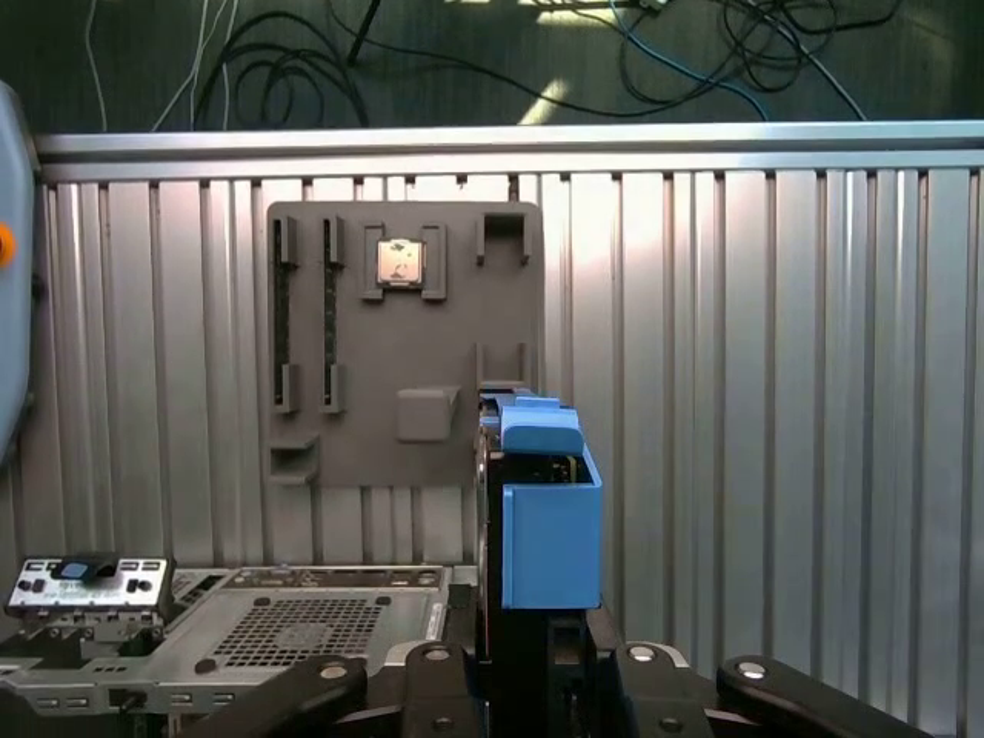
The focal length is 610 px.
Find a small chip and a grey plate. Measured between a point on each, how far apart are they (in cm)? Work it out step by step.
Small chip: pixel (403, 262), depth: about 44.7 cm
Grey plate: pixel (355, 417), depth: about 46.4 cm
Difference in the image plane: about 12.2 cm
Depth difference = 46.4 - 44.7 = 1.7 cm
Distance = sqrt(difference in the image plane^2 + depth difference^2) = sqrt(12.2^2 + 1.7^2) = 12.3 cm
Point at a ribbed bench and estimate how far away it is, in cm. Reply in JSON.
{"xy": [769, 386], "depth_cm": 47.1}
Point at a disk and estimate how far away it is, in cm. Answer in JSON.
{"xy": [546, 515], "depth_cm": 11.7}
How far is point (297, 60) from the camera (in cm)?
127.0
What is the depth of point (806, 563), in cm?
47.6
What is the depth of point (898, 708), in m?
0.483
